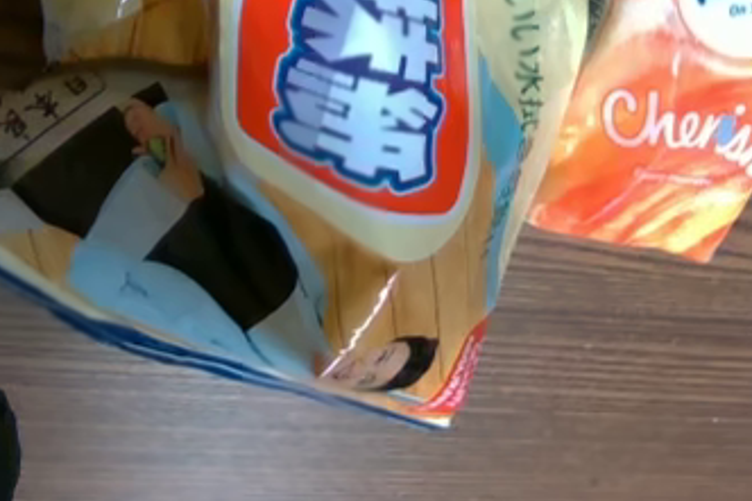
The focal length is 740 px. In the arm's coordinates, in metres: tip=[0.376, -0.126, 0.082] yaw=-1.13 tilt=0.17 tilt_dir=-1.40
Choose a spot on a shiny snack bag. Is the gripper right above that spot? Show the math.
Shiny snack bag: at (248, 184)
Where the gripper would land: (356, 295)
Gap right in the picture ≈ -0.016 m
Gap up in the picture ≈ 0.014 m
Picture right, in the arm's axes = (cos(yaw), sin(yaw)) = (cos(-1.13), sin(-1.13)) = (0.427, -0.904)
Picture up, in the arm's axes = (-sin(yaw), cos(yaw)) = (0.904, 0.427)
Move = gap right * picture right + gap up * picture up = -0.016 * (0.427, -0.904) + 0.014 * (0.904, 0.427) = (0.006, 0.020) m
New position = tip + move = (0.376, -0.126) + (0.006, 0.020) = (0.382, -0.106) m
Distance to move = sqrt(0.006^2 + 0.020^2) = 0.021 m
Lined up (within 0.02 m)? 0.021 >= 0.02, so no
